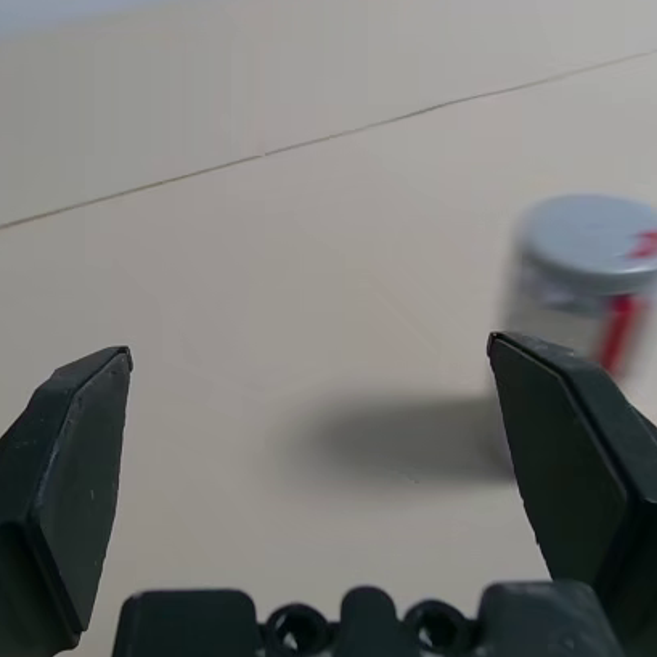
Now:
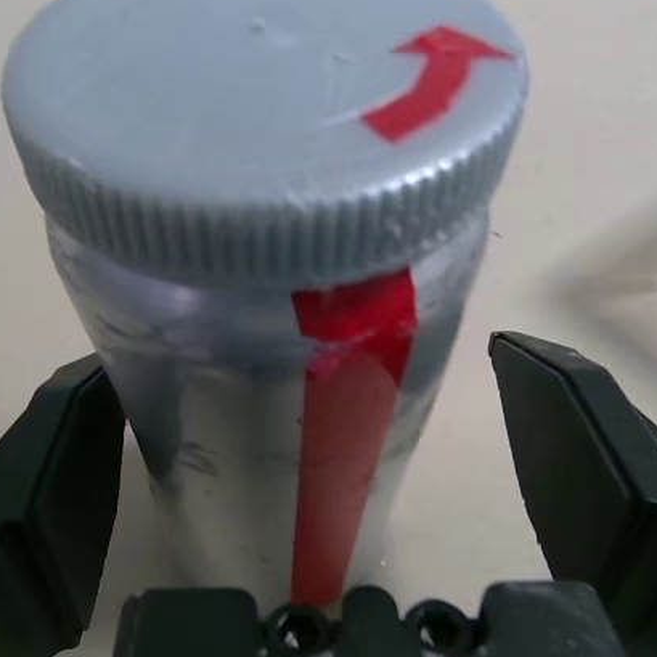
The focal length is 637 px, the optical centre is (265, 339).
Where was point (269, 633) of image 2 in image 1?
on the gripper
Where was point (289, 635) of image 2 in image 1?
on the gripper
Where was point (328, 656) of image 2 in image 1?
on the gripper
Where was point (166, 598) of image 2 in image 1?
on the gripper
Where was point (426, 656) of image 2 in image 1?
on the gripper
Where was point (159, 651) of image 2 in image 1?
on the gripper
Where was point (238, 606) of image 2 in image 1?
on the gripper
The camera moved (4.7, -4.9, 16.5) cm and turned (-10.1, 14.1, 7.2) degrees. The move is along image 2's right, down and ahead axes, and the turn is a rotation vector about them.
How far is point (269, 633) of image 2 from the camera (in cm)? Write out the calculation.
Same point in image 1: it moves with the camera, so can't triangulate
Depth: about 6.3 cm
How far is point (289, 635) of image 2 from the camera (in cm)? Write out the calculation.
Same point in image 1: it moves with the camera, so can't triangulate
Depth: about 6.4 cm
